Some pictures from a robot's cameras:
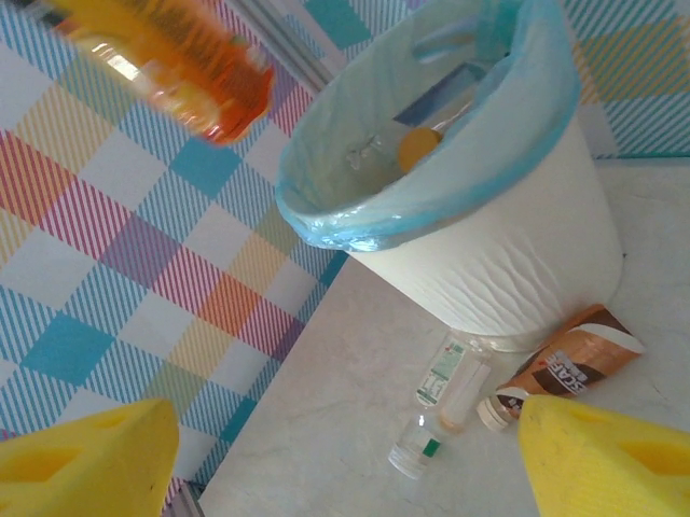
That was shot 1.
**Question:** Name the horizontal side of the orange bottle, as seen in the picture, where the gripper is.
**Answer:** Right

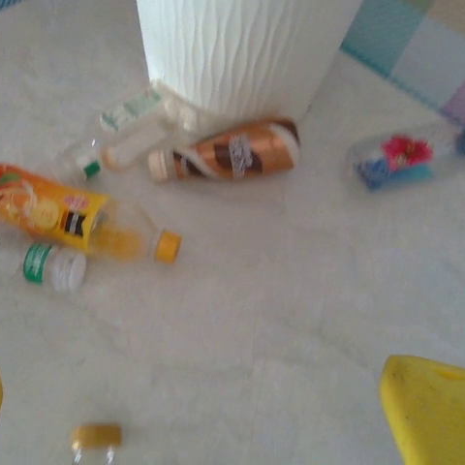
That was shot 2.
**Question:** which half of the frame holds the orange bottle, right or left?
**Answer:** Left

